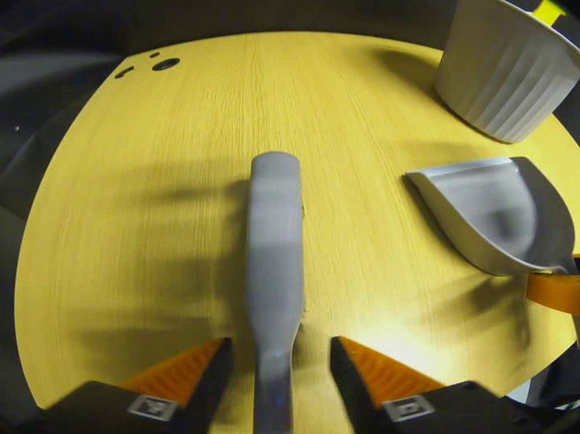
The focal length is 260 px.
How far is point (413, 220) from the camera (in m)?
0.21
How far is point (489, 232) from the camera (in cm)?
20.5
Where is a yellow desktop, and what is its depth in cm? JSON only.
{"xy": [128, 255], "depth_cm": 20.3}
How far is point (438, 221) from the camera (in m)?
0.21
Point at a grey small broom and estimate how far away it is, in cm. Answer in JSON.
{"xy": [275, 255], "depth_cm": 14.5}
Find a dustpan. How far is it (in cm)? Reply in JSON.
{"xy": [493, 213], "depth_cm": 21.4}
